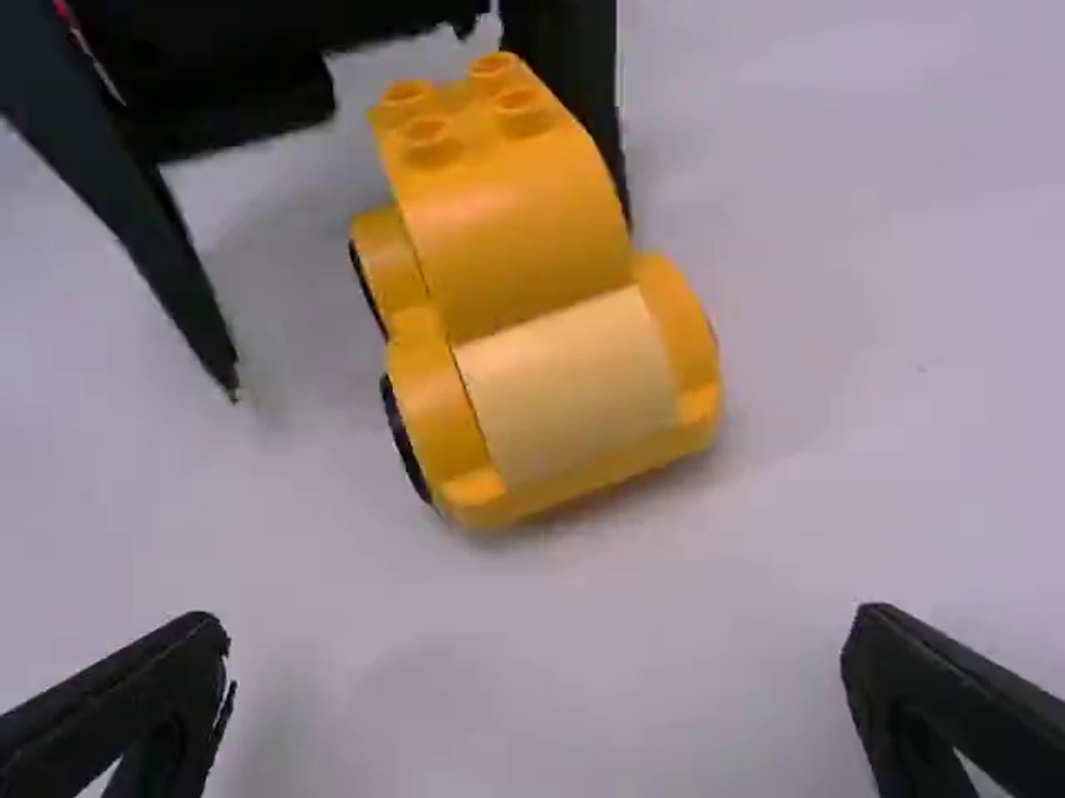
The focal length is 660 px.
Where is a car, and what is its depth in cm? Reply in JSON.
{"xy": [518, 250], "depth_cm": 10.3}
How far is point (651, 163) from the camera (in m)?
0.201
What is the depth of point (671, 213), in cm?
18.3
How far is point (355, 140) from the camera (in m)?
0.248
